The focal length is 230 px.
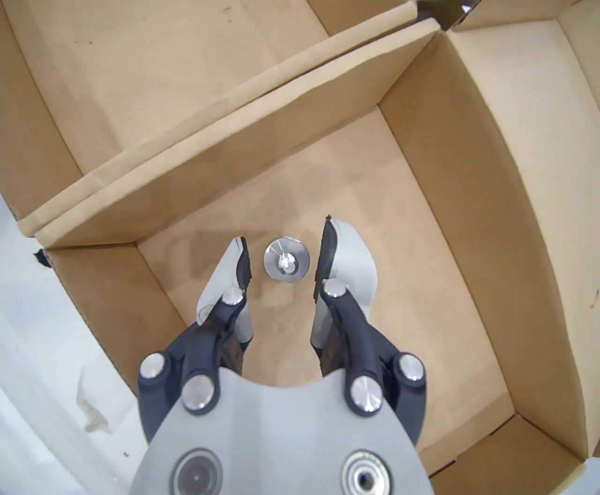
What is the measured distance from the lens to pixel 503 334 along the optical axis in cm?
16.3

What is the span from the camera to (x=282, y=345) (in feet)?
0.545

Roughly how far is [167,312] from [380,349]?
0.134 m

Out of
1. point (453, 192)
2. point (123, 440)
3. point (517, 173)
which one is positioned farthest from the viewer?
point (123, 440)

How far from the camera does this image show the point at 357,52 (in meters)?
0.094

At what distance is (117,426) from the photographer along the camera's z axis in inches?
6.42

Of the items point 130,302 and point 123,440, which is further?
point 123,440

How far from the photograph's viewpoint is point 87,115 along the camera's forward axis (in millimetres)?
145

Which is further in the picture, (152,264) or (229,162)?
(152,264)

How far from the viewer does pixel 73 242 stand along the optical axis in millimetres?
101

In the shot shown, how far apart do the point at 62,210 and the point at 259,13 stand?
0.583ft

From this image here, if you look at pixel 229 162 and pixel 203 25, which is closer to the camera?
pixel 229 162

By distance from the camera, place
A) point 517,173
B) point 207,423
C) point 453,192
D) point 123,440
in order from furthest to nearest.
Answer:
point 123,440 → point 453,192 → point 517,173 → point 207,423

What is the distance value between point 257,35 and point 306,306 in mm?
198

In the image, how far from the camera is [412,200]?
168mm

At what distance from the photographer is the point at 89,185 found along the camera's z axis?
0.090 m

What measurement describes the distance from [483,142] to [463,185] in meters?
0.030

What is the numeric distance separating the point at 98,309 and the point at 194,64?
16.3 cm

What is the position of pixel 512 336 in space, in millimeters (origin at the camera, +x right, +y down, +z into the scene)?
(166, 75, 155)

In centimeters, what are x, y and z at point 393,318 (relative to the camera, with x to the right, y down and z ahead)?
(7.8, 6.3, 17.2)

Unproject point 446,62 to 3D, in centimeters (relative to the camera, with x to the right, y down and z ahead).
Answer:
(7.6, -8.8, 10.4)

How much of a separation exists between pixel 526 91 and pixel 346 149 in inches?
4.25

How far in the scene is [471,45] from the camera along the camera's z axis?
10.0cm
